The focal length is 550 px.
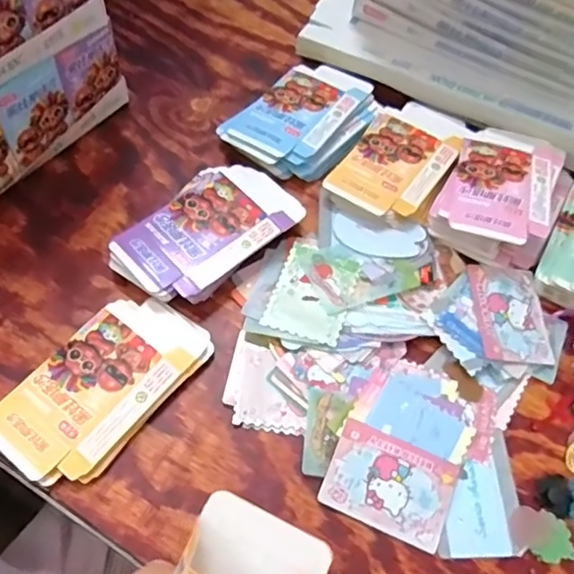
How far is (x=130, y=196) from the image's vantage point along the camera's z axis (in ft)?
1.672

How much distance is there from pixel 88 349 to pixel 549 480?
0.356m

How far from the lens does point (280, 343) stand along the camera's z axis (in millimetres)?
434

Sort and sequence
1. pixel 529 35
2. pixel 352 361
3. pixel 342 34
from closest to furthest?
pixel 352 361 → pixel 529 35 → pixel 342 34

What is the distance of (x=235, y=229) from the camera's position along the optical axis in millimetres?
461

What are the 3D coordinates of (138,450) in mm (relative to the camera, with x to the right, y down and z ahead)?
(-107, 118, 398)

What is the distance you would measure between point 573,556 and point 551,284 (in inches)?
8.19

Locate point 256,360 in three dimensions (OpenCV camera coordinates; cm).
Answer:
(-2.4, 5.7, 43.1)

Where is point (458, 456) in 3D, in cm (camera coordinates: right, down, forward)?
(12.7, 12.5, 40.7)

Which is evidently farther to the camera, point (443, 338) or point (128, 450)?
point (443, 338)

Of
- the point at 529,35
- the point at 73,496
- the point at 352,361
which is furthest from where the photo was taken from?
the point at 529,35

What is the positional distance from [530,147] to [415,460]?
12.67 inches

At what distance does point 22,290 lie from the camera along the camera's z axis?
1.491 ft

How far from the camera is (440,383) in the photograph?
0.433 metres

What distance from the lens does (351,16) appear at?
0.596 metres

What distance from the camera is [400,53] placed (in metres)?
0.572

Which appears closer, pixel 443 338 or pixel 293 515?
pixel 293 515

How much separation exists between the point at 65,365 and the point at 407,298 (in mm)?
274

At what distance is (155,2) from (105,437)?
1.681 ft

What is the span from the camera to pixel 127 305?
0.440m

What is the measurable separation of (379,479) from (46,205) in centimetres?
36.9

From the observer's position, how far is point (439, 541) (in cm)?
38.0
